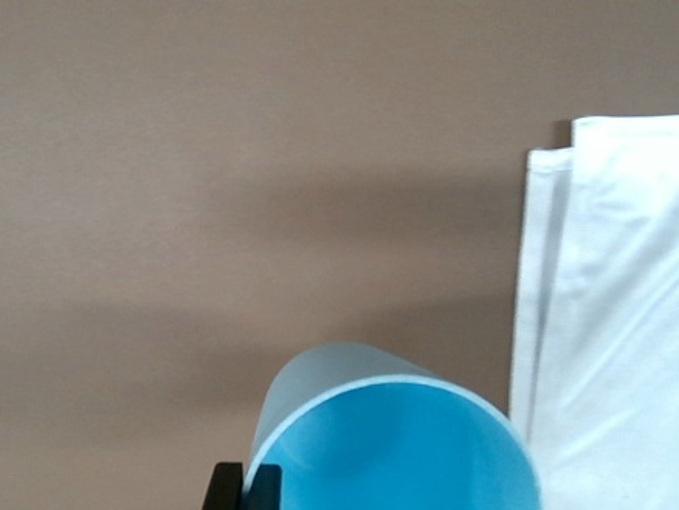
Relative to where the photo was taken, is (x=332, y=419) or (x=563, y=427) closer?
(x=332, y=419)

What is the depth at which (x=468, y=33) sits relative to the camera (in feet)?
0.978

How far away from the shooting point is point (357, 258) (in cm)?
30.3

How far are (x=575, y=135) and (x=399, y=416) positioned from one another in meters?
0.170

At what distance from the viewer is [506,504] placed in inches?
6.83

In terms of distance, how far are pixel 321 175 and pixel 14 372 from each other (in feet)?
0.608

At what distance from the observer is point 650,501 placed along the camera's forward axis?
329 mm

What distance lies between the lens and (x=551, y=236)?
1.019 ft

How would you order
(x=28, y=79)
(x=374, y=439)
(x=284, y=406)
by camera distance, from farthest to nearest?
(x=28, y=79), (x=374, y=439), (x=284, y=406)

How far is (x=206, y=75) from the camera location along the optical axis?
28.7 cm

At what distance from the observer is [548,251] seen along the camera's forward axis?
31.1 cm

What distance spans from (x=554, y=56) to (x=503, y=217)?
80 mm

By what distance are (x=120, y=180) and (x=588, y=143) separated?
22.9 cm

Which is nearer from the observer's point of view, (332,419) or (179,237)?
(332,419)

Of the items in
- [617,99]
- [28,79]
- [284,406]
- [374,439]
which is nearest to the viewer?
[284,406]

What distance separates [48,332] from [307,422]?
5.80 inches

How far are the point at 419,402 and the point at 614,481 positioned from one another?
0.172 metres

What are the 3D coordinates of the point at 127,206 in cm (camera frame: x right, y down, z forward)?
(-10.4, -2.4, 28.9)

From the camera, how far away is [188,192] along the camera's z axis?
0.291m

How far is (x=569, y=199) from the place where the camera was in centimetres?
30.9

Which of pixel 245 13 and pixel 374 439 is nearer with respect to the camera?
pixel 374 439

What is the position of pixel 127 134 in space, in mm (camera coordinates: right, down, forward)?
(-103, -59, 286)

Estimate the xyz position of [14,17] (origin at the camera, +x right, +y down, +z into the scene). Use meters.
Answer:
(-0.154, -0.113, 0.276)
